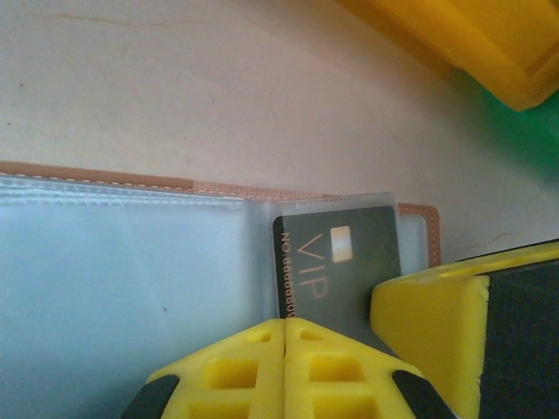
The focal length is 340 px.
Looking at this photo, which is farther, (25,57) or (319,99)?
(319,99)

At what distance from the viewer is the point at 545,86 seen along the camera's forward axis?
116 mm

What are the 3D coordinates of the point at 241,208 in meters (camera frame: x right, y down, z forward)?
(-0.011, 0.000, 0.100)

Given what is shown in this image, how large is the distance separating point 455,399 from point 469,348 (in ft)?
0.043

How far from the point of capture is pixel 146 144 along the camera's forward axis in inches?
3.50

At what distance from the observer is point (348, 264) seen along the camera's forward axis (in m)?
0.113

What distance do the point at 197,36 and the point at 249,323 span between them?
3.28 inches

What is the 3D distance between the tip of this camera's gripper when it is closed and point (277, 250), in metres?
0.024

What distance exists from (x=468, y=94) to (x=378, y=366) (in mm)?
144

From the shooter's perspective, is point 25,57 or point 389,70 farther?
point 389,70

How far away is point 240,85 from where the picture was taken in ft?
0.338

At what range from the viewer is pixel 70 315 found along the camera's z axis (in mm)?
76

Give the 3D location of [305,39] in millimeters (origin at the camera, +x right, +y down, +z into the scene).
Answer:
(9, -57, 116)

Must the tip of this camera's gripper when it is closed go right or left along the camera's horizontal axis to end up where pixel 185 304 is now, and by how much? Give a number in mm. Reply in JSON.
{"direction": "left", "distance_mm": 26}

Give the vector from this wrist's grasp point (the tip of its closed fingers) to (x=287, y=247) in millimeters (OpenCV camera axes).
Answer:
(1, -24, 8)

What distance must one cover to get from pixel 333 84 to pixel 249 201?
0.054m

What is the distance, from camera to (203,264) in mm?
92

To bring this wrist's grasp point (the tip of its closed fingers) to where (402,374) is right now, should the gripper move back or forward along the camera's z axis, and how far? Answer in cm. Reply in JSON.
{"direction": "back", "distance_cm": 3.1}

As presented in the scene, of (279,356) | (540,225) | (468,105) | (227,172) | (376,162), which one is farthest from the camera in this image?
(540,225)

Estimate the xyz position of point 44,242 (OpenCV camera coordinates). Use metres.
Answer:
(-0.052, 0.007, 0.075)

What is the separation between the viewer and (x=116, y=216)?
8.3cm

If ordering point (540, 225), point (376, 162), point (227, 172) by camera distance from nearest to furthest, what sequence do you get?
point (227, 172)
point (376, 162)
point (540, 225)

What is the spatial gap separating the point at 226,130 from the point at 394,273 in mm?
78

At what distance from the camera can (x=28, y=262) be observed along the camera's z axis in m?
0.073

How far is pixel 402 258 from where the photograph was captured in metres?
0.130
